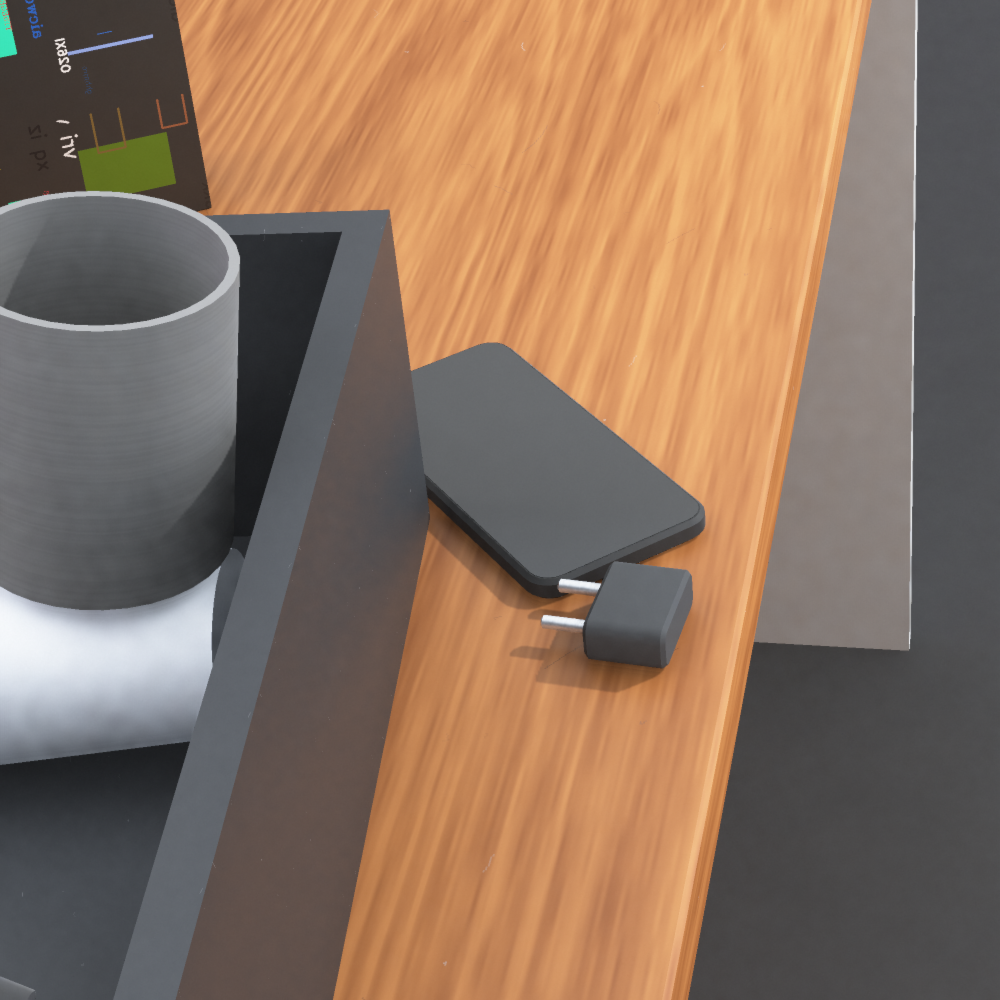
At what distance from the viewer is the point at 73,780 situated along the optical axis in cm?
73.5

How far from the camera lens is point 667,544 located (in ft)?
2.636

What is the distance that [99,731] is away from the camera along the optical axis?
0.703 m

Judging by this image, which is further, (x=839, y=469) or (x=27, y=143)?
(x=839, y=469)

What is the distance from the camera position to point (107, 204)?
69.4 centimetres

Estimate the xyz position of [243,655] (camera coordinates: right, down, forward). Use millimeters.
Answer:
(-62, 38, 589)

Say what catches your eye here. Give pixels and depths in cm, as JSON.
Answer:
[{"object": "charger", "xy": [630, 613], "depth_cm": 75.7}]

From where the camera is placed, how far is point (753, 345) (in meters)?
0.904

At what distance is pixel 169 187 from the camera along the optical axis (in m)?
1.018

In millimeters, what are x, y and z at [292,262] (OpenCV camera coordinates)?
(-65, -74, 764)

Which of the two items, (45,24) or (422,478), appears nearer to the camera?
(422,478)

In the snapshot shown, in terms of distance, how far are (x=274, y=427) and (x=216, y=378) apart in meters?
0.138

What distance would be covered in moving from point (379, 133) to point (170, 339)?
44.8cm

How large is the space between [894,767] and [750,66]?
2.089 ft

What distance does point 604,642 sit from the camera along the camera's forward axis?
0.755 meters

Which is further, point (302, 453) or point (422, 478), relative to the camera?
point (422, 478)

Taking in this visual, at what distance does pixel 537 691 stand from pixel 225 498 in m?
0.123

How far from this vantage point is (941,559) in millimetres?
1765
